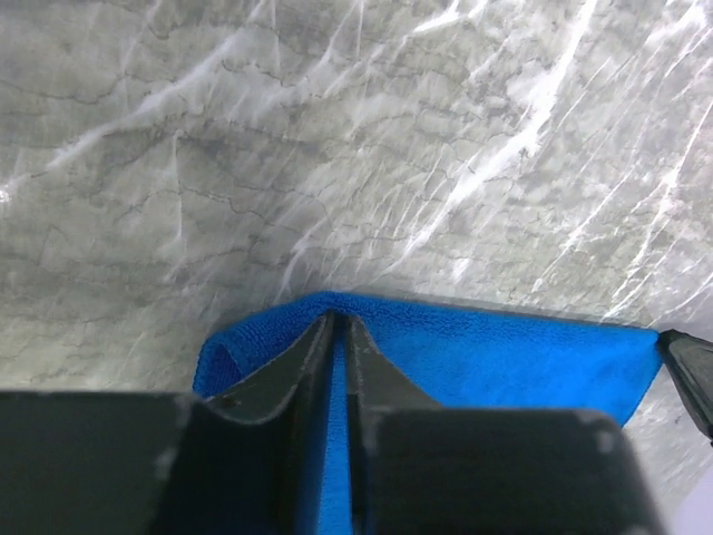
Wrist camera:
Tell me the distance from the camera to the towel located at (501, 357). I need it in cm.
21.1 cm
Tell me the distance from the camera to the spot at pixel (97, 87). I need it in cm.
9.4 cm
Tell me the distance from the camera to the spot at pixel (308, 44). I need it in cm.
11.0 cm
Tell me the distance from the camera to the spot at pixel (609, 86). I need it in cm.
16.8 cm
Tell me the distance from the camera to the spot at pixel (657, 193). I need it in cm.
21.9 cm
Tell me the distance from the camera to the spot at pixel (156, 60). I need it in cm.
9.7 cm
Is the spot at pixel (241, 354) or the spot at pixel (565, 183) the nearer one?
the spot at pixel (241, 354)
